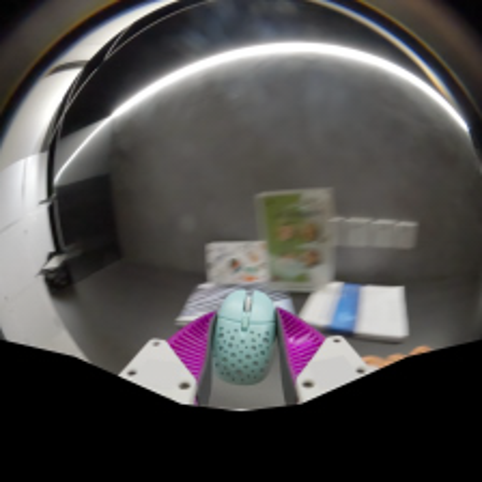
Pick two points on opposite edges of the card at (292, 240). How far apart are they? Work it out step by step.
True size ≈ 19.5 cm
Opposite edges: (266, 242), (331, 239)
Size in pixels = √((331 − 266)² + (242 − 239)²) = 65 px
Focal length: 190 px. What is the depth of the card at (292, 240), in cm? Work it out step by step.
Depth = focal length × true size / size in pixels = 190 × 19.5 / 65 = 57.0 cm
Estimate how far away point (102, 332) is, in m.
0.392
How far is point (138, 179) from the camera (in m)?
0.798
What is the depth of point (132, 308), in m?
0.533
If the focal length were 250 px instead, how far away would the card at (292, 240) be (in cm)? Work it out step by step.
Depth = focal length × true size / size in pixels = 250 × 19.5 / 65 = 75.0 cm
